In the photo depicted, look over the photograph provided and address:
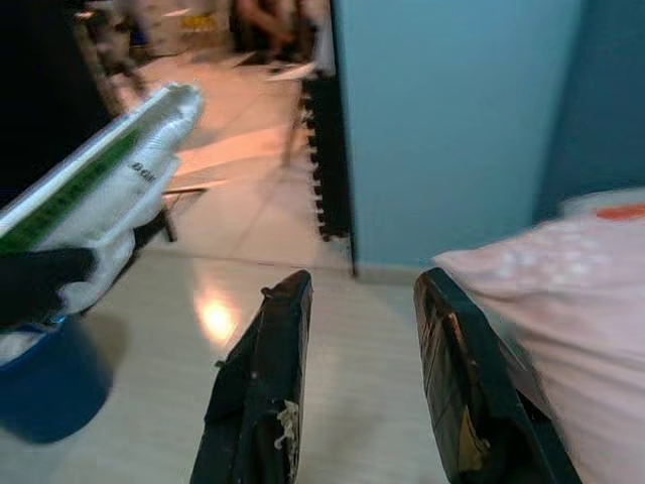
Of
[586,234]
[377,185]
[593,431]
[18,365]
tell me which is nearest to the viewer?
[593,431]

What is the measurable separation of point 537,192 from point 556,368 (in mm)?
627

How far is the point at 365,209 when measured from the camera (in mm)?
1076

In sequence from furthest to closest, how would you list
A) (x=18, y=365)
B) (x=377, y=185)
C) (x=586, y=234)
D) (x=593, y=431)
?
(x=377, y=185), (x=18, y=365), (x=586, y=234), (x=593, y=431)

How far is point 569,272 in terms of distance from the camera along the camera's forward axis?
0.420 m

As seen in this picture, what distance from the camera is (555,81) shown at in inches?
30.84

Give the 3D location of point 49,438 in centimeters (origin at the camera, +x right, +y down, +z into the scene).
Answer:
(-59.6, 43.6, 89.9)

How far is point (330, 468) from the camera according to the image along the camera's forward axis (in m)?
0.811

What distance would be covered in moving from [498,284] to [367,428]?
1.714 feet

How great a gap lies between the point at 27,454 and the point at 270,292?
1.114 m

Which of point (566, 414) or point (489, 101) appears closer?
point (566, 414)

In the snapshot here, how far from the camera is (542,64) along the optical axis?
77.6cm

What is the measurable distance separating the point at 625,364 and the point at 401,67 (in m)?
0.680

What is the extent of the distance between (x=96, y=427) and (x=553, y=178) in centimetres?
112.1

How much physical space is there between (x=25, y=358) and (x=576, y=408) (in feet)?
2.921

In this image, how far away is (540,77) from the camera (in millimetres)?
789

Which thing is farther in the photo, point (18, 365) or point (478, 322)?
point (18, 365)

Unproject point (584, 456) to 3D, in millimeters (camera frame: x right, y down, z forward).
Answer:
(208, 173, 327)

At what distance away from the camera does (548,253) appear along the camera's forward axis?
0.453 m

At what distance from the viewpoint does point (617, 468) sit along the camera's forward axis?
302 mm

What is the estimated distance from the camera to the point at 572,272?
1.371ft

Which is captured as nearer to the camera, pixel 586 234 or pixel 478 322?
pixel 478 322

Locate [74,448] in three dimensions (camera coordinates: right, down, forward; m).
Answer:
(-0.539, 0.455, 0.892)
